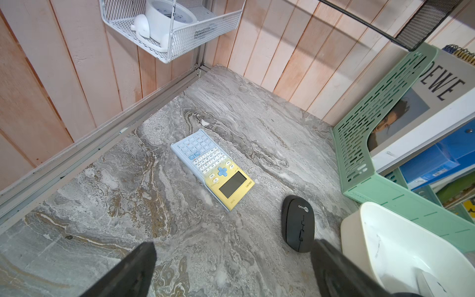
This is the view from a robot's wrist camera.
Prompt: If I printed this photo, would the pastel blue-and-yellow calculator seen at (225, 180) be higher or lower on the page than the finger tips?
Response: higher

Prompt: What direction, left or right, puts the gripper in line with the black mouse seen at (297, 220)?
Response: right

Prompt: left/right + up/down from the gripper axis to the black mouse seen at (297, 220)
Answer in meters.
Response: 0.112 meters to the right, 0.143 meters down

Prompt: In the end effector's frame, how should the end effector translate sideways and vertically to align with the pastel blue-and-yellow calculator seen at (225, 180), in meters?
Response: 0.015 meters to the left, 0.095 meters down

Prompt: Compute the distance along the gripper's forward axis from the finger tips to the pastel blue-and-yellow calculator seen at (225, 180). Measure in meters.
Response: 0.190 meters

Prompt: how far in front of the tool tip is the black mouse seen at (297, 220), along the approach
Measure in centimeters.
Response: 14.6 centimeters

